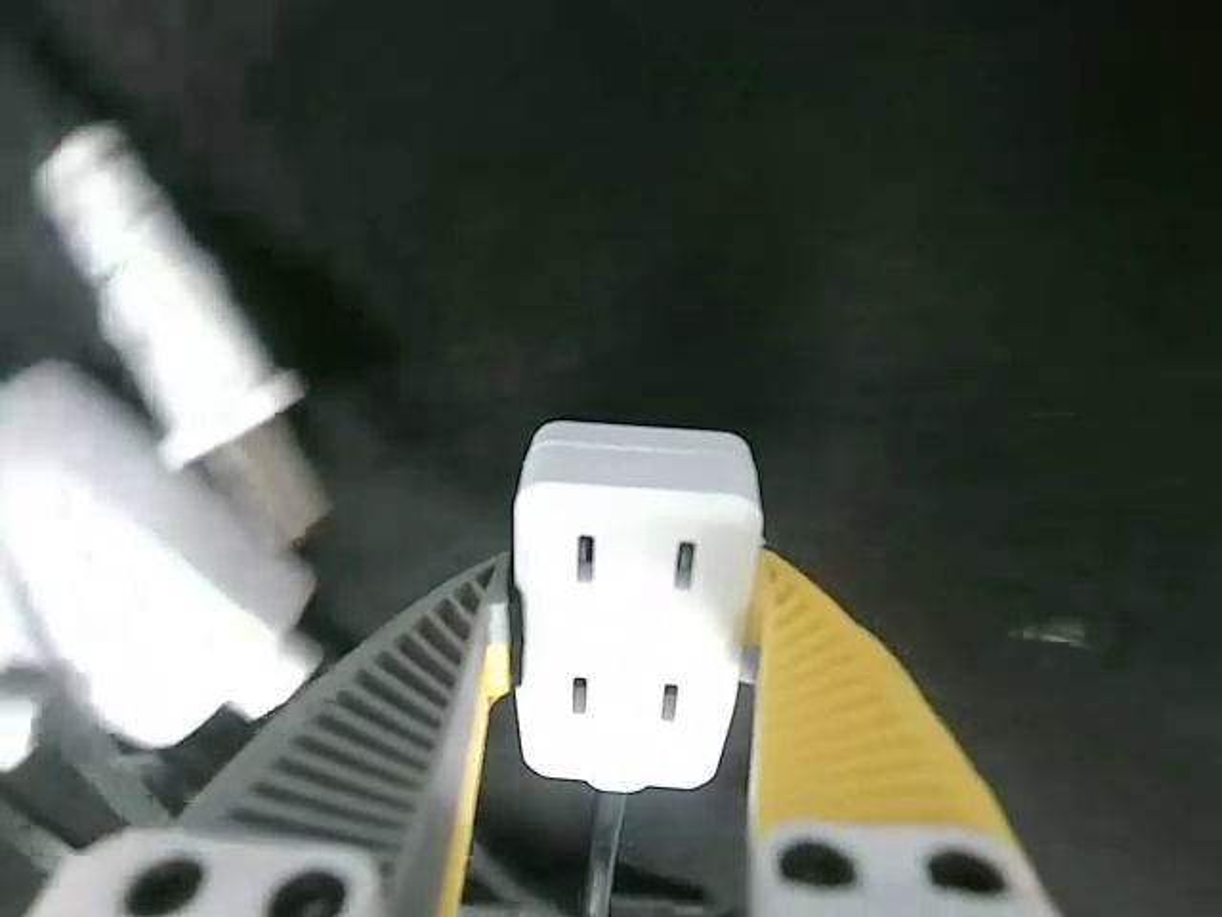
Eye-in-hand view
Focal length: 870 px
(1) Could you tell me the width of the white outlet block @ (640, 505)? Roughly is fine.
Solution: ~30 mm
